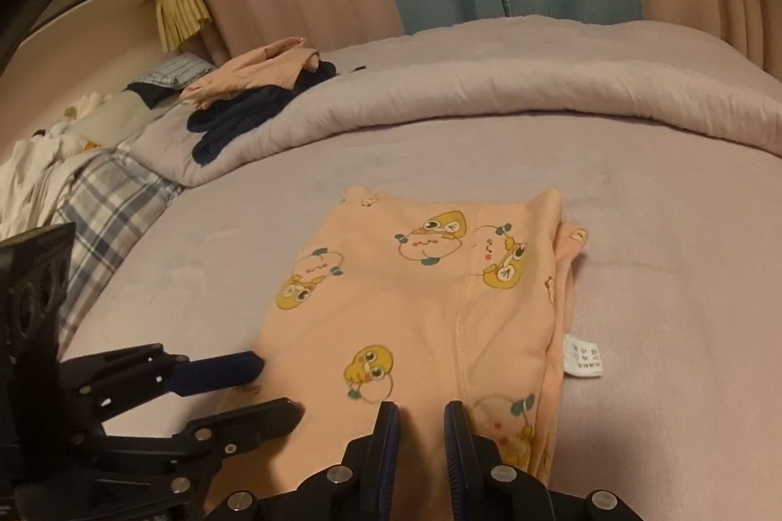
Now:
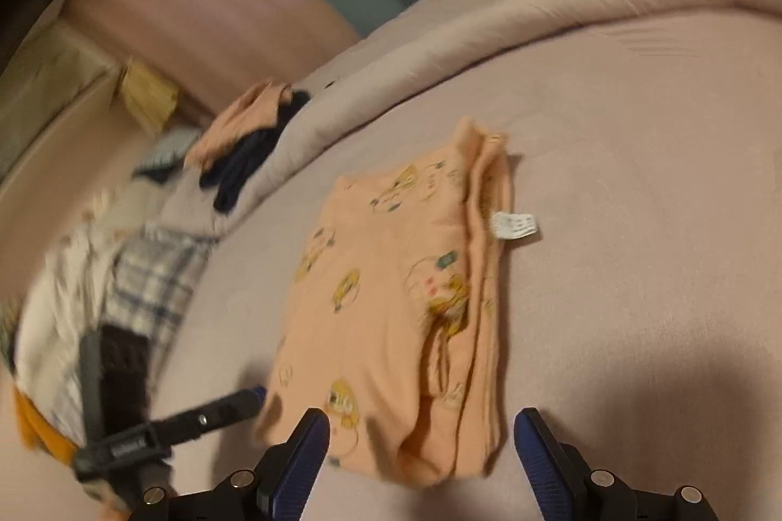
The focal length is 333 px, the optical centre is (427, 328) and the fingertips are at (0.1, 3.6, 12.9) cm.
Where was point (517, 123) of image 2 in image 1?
[583, 210]
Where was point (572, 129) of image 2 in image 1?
[643, 246]
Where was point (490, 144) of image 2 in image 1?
[574, 240]
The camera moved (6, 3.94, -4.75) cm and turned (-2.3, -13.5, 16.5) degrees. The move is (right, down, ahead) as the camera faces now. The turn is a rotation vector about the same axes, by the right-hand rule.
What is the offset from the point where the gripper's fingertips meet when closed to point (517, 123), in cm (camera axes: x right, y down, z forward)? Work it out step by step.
Match in image 1: (583, 210)
Lens distortion: significant, but it mostly cancels in the depth
Without the rotation = (583, 210) rotated by (2.3, 13.5, -16.5) degrees = (644, 118)
Parallax in x = 644 - 517 = 127 px
Pixels from centre = 644 - 427 = 217 px
Depth = (focal length * move right - pixels from centre * move ahead) / parallax = (333 * 6 - 217 * (-4.75)) / 127 = (1998 - (-1030.75)) / 127 = 3028.75 / 127 = 23.8 cm
Right of the camera ≈ 7.7 cm
Down from the camera ≈ -17.5 cm
From the fingertips = (right, down, depth) - fingertips = (7.7, -17.5, 23.8) - (0.1, 3.6, 12.9) = (7.6, -21.1, 10.9) cm
Between the fingers? no
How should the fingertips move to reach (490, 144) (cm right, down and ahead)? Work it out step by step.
Match in image 1: (574, 240)
Lens distortion: significant, but it mostly cancels in the depth
Without the rotation = (574, 240) rotated by (2.3, 13.5, -16.5) degrees = (642, 156)
Parallax in x = 642 - 490 = 152 px
Pixels from centre = 642 - 427 = 215 px
Depth = (focal length * move right - pixels from centre * move ahead) / parallax = (333 * 6 - 215 * (-4.75)) / 152 = (1998 - (-1021.25)) / 152 = 3019.25 / 152 = 19.9 cm
Right of the camera ≈ 4.3 cm
Down from the camera ≈ -12.6 cm
From the fingertips = (right, down, depth) - fingertips = (4.3, -12.6, 19.9) - (0.1, 3.6, 12.9) = (4.2, -16.2, 7.0) cm
Between the fingers? no
